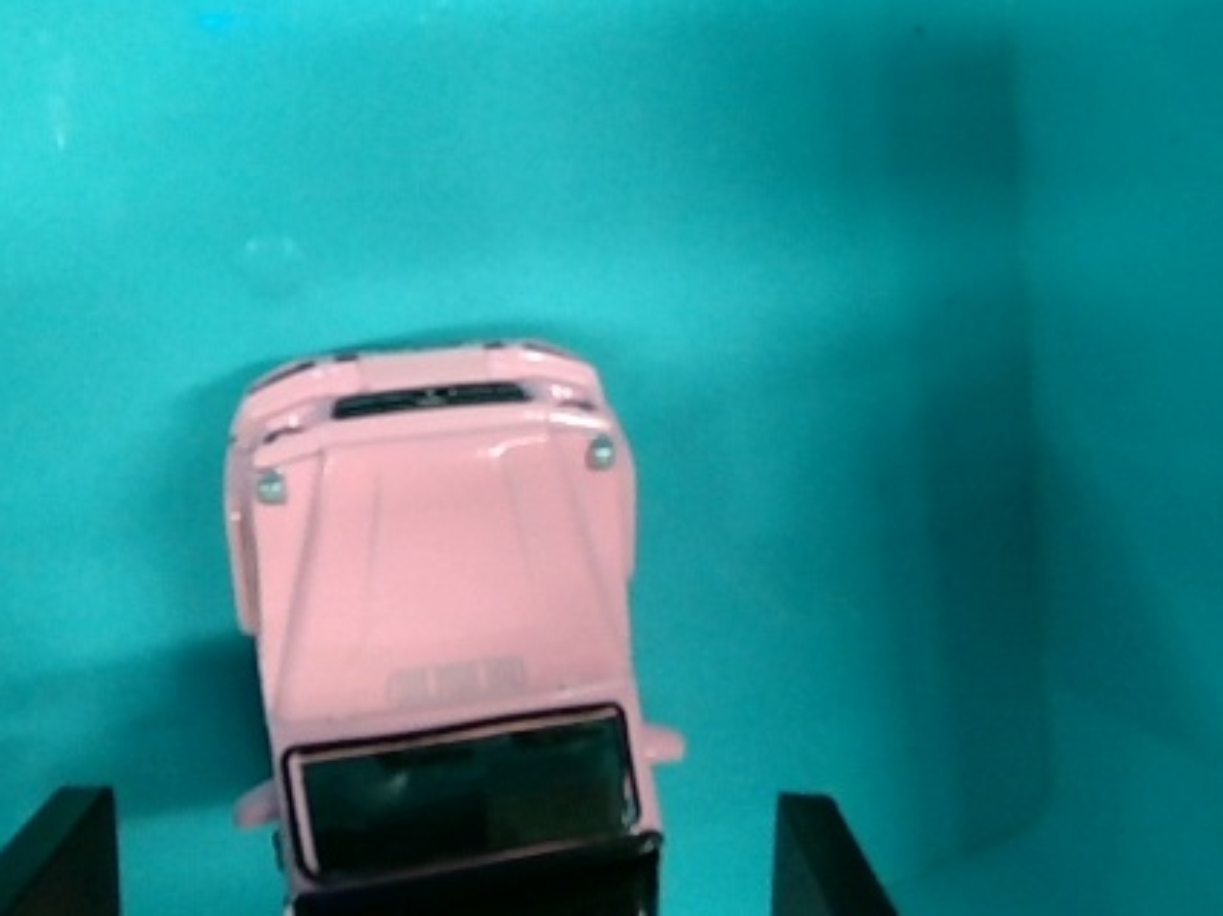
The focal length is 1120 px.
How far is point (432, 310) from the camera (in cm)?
16.1
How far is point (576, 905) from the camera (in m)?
0.143
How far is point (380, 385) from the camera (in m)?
0.153
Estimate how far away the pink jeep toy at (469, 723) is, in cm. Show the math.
Real size ≈ 4.8 cm
Endpoints: (270, 729), (640, 718)
Apparent size = √((640 − 270)² + (729 − 718)²) = 370 px
Depth = focal length × real size ÷ apparent size = 1120 × 4.8 ÷ 370 = 14.5 cm
